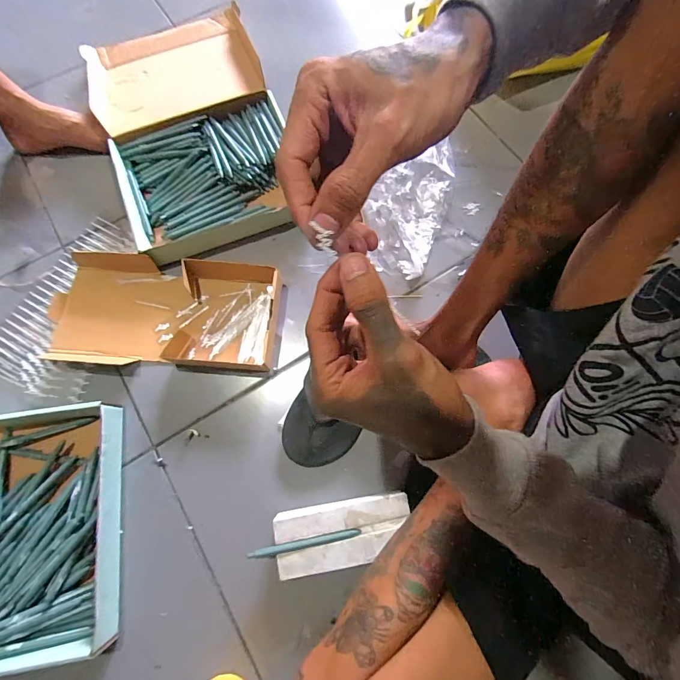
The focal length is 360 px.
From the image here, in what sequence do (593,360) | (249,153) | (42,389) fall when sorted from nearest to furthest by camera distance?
(593,360) < (42,389) < (249,153)

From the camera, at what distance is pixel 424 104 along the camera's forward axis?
17.9 cm

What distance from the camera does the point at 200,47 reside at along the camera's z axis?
75.1 centimetres

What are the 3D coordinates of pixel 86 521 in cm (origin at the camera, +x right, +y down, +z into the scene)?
(-34.1, 24.3, 47.8)

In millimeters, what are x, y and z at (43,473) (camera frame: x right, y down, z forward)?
(-421, 190, 505)

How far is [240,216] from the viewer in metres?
0.628

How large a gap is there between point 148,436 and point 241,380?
15.9cm

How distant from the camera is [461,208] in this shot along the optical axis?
2.105ft

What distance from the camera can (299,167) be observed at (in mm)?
196

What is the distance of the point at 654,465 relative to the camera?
1.051ft

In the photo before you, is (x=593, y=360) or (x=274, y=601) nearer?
(x=593, y=360)

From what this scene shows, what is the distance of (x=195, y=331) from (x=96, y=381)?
0.168 m

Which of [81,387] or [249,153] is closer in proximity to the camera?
[81,387]

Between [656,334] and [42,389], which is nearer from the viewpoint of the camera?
[656,334]

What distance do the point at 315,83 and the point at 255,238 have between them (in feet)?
1.525

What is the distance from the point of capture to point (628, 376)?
287mm

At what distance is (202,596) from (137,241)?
556 mm

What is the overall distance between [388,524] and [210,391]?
12.68 inches

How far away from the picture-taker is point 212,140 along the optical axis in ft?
2.108

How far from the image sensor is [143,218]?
624 mm

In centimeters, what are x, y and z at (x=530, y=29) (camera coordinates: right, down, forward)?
(10.9, -17.7, 20.3)

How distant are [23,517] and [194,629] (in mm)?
276

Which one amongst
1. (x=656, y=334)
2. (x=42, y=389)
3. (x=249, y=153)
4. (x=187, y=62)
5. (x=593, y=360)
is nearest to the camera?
(x=656, y=334)
